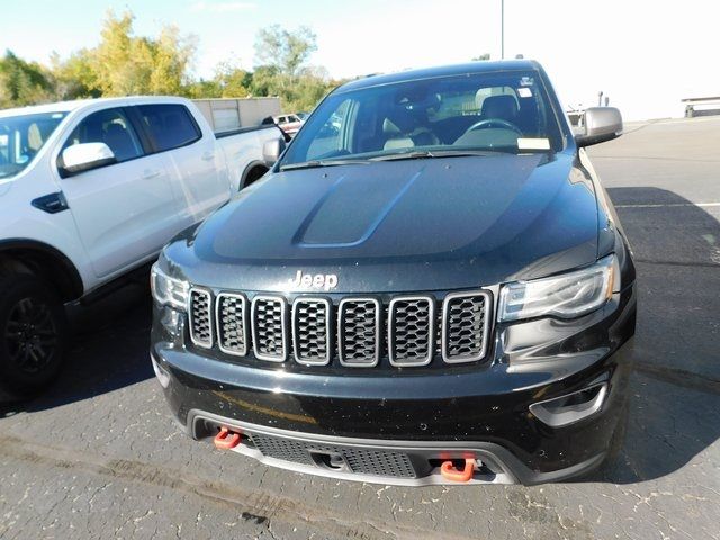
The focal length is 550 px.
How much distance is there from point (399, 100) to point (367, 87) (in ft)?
1.25

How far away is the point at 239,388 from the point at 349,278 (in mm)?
585

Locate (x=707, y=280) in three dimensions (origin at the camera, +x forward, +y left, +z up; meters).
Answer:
(4.36, -2.77, -0.09)

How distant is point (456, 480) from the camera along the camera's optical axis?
72.5 inches

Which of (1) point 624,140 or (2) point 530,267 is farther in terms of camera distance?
(1) point 624,140

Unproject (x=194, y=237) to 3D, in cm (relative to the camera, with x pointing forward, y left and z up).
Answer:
(244, 74, 14)

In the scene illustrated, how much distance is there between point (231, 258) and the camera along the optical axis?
208 centimetres

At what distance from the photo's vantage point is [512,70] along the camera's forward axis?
3.45 metres

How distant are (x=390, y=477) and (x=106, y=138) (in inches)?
150

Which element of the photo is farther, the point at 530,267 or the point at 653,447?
the point at 653,447

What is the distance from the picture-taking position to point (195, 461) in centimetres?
269

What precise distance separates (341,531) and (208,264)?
46.4 inches

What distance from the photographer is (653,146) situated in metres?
14.0

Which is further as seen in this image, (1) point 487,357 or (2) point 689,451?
(2) point 689,451

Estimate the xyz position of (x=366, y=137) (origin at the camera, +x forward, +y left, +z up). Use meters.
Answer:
(3.36, -0.04, 0.81)

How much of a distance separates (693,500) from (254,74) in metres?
83.1

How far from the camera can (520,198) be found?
2.15 m

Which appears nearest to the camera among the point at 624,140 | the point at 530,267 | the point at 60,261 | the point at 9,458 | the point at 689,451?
the point at 530,267

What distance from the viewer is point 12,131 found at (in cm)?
421

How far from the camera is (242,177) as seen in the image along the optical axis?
603cm

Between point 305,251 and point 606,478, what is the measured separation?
1.60 m

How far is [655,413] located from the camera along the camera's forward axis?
2705 mm

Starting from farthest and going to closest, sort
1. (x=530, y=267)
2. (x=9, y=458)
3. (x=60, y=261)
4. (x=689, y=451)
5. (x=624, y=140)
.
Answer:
(x=624, y=140), (x=60, y=261), (x=9, y=458), (x=689, y=451), (x=530, y=267)
